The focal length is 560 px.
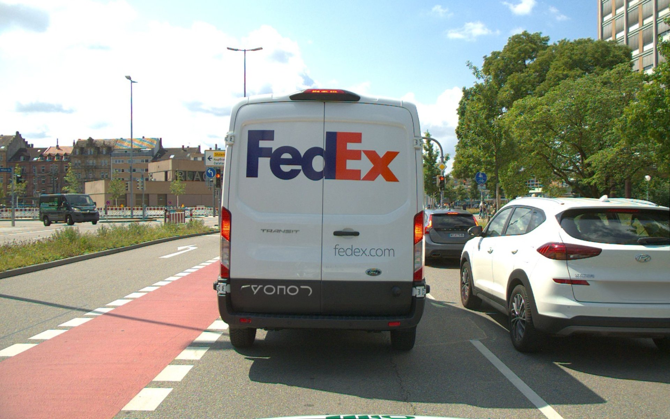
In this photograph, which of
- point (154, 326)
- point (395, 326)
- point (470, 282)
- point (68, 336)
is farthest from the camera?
point (470, 282)

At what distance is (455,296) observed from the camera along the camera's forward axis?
978 centimetres

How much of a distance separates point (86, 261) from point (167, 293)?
5.92m

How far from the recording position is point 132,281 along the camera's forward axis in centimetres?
1103

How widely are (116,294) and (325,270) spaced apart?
5.71 m

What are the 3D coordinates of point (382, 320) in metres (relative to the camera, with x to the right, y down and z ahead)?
(0.38, 0.97, 5.05)

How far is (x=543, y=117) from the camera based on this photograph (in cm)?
3030

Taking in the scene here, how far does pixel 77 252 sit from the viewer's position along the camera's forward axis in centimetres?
1507

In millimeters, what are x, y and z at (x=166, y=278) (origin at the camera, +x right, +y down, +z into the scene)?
(-3558, 1401, 11520)

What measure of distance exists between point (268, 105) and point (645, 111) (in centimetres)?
1615

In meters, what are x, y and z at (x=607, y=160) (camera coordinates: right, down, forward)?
(12.78, -2.10, 27.00)

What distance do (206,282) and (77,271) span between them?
3.42 m

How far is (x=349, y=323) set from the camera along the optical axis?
503 cm

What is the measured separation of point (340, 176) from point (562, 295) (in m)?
2.45

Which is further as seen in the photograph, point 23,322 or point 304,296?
point 23,322

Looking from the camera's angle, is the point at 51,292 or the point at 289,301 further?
the point at 51,292

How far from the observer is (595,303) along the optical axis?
17.7ft

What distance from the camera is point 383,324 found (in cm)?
505

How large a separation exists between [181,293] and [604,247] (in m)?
6.91

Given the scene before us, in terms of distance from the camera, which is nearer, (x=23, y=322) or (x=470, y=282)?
(x=23, y=322)

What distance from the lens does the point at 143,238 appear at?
2076cm

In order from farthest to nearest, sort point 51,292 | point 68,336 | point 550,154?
point 550,154 > point 51,292 > point 68,336

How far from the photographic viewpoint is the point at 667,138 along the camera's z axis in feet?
60.1
